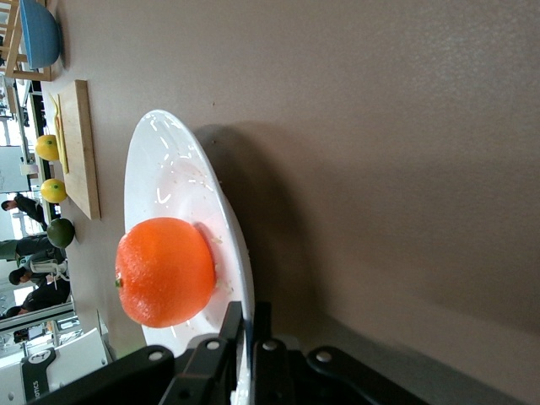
> Is the orange at pixel (165, 272) less than 1.4 inches wide?
A: Yes B: No
B
> Which way, up or down in the image, would the orange at pixel (165, 272) have to slide to end up at the plate at pixel (165, 168)?
A: up B: down
A
